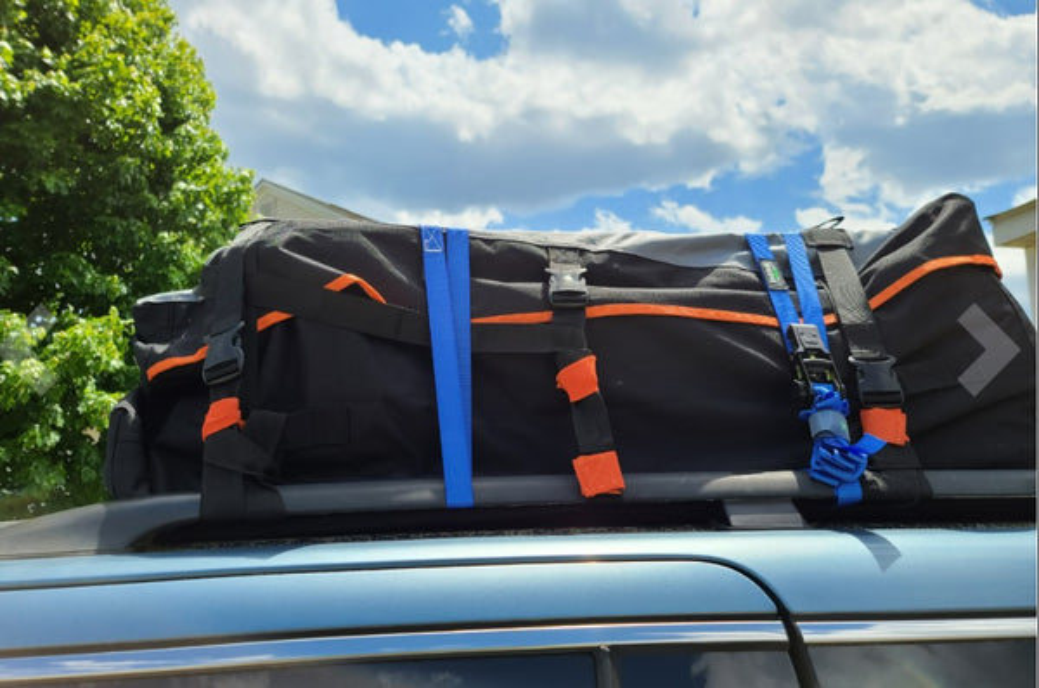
For the black buckle located at <811, 361> versus the roof cargo bag located at <577, 363>, the larger object is the roof cargo bag.
The real width of the black buckle located at <811, 361> is roughly two inches.
The depth of the black buckle located at <811, 361> is forty-six inches.
The distance from the camera to the roof cargo bag located at <577, 363> is forty-five inches.
